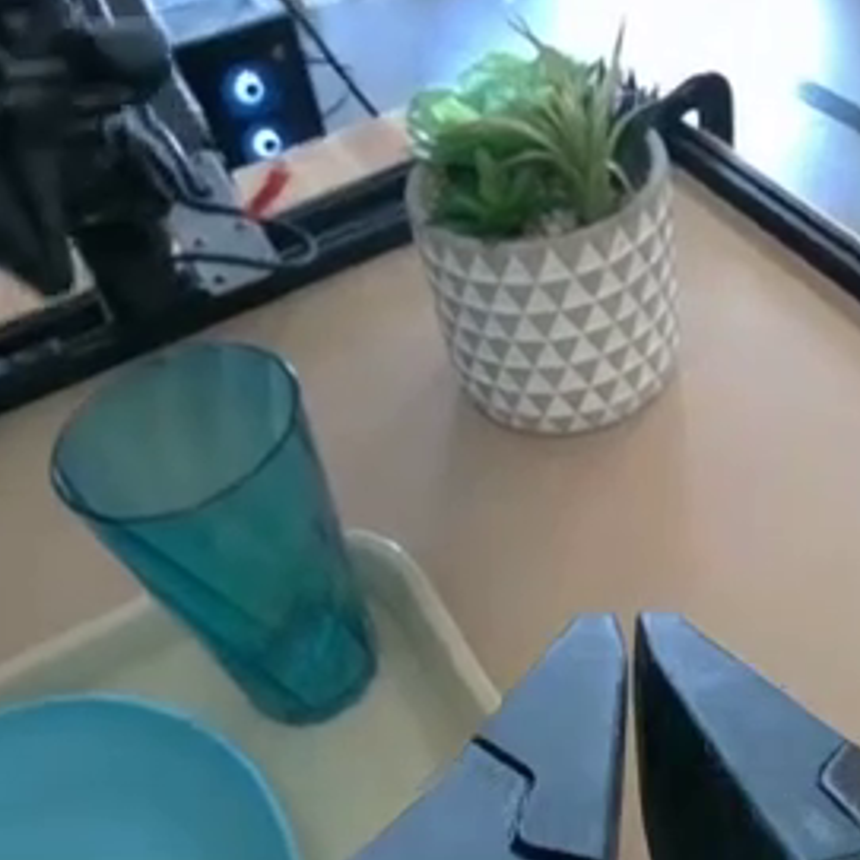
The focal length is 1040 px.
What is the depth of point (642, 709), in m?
0.096
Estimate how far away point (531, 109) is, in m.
0.504
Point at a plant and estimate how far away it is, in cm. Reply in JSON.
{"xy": [528, 138], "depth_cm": 49.7}
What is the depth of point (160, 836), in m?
0.436
